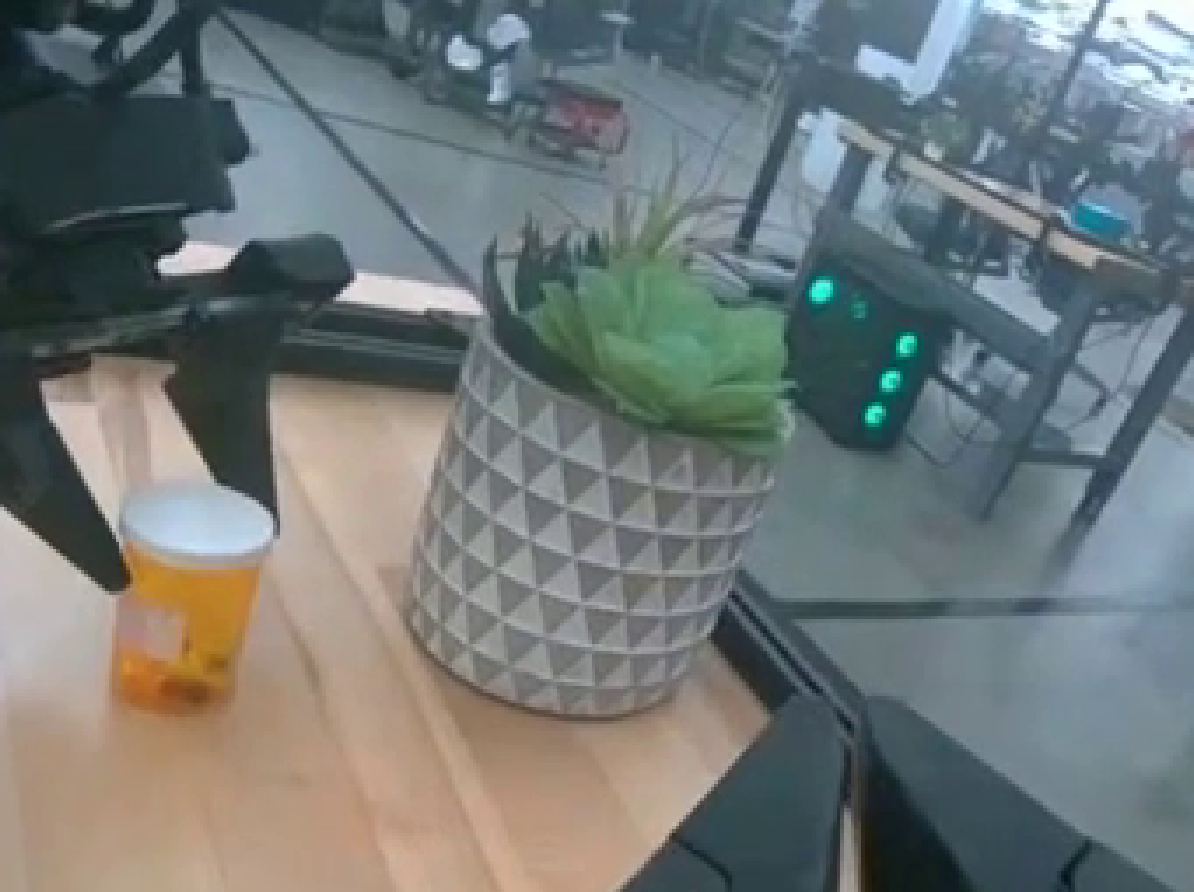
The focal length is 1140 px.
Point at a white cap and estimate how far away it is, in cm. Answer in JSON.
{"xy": [194, 519], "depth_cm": 36.1}
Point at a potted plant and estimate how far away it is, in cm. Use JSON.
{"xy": [614, 442], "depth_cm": 39.8}
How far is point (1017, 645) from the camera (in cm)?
294.9
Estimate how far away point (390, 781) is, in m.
0.39
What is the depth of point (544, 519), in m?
0.41
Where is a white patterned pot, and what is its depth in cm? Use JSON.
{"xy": [589, 512], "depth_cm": 40.8}
